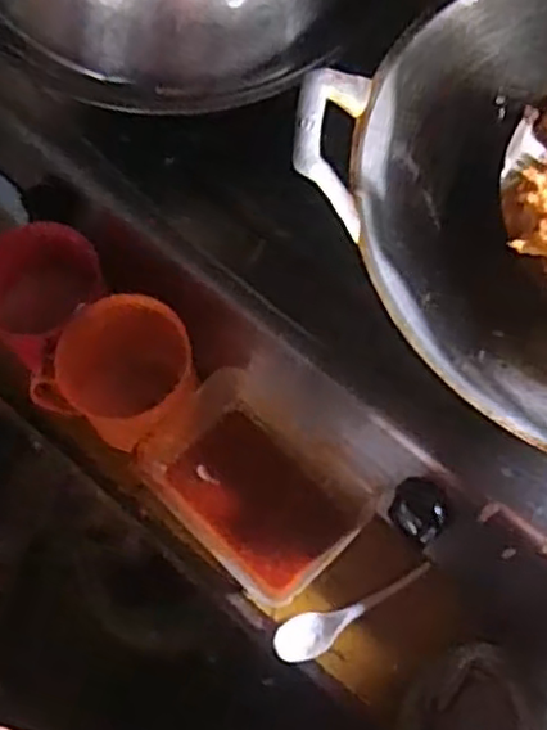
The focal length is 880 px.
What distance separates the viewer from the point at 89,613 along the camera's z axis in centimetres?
134.8

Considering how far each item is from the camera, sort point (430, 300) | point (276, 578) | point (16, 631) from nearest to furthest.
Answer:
1. point (430, 300)
2. point (276, 578)
3. point (16, 631)

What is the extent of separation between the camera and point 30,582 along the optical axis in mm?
1374

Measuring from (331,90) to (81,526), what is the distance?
3.185ft

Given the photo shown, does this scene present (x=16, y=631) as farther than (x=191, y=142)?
Yes

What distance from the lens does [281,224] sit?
2.325ft

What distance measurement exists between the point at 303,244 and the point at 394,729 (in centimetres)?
37.5

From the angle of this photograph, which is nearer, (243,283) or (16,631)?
(243,283)

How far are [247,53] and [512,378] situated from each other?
30.3 cm

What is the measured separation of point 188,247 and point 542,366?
0.309 metres

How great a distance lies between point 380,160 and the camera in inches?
23.60

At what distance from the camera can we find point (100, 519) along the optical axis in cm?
135.9

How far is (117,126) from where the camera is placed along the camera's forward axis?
2.429ft

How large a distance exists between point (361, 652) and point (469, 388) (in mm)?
262

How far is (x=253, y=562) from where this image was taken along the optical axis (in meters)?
0.704

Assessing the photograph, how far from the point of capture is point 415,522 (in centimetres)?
64.3

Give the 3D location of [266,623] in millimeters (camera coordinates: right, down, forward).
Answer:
(-6, 207, 700)

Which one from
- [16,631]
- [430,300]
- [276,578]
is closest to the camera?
[430,300]

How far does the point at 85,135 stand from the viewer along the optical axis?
0.768 m

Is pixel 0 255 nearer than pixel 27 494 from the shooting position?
Yes

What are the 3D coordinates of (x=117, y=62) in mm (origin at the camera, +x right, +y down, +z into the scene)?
(-113, -219, 634)

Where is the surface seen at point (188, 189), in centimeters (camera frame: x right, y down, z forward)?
(-7.1, -14.6, 72.8)

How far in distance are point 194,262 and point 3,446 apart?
0.776 m
